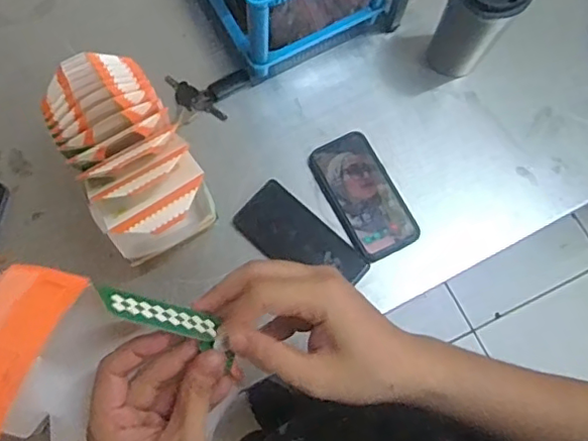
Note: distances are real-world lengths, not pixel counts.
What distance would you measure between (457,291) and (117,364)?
1.217 m

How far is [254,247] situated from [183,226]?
0.106 meters

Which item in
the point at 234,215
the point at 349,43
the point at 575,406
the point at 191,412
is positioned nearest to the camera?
the point at 191,412

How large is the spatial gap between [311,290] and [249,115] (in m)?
0.435

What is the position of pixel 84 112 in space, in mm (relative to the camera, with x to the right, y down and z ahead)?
(-193, -99, 518)

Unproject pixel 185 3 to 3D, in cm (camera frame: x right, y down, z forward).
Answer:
(-15.8, -31.4, 81.7)

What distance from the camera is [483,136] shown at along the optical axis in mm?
770

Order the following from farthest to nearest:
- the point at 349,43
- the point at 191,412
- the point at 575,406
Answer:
the point at 349,43, the point at 575,406, the point at 191,412

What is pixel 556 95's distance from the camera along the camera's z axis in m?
0.778

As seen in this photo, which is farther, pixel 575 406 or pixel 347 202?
pixel 347 202

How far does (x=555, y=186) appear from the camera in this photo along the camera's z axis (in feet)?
2.426

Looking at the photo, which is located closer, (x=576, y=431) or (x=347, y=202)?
(x=576, y=431)

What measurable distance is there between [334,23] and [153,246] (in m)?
0.373

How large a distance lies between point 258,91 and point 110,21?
0.233 m

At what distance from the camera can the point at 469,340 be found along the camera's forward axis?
1.437 metres

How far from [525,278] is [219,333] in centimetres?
123.2

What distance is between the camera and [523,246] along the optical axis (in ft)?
4.880

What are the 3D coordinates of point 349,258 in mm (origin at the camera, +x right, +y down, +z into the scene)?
(66, 46, 712)

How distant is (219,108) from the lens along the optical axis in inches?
30.01

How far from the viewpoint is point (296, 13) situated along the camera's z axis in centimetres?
75.9

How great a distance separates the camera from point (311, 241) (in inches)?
28.17

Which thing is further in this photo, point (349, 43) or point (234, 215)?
point (349, 43)

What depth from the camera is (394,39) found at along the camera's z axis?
2.612 ft
